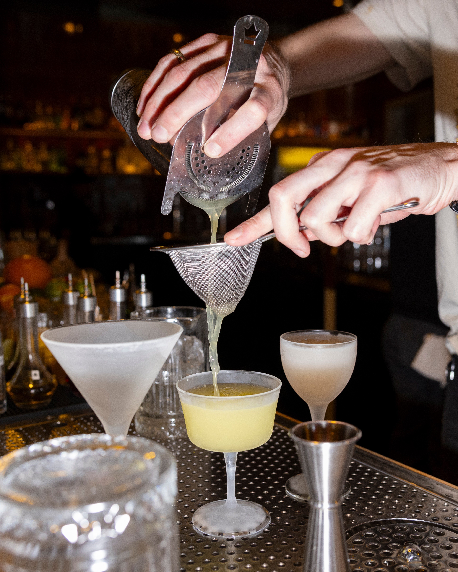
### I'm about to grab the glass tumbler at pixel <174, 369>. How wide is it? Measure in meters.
0.096 m

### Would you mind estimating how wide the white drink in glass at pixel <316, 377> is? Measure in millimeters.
59 mm

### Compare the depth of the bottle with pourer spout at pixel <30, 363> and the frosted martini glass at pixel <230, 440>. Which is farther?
The bottle with pourer spout

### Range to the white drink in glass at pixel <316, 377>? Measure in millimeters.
816 mm

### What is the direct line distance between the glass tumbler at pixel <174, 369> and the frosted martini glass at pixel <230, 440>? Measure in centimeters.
21.2 cm

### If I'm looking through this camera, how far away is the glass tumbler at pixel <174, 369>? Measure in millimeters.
925 mm

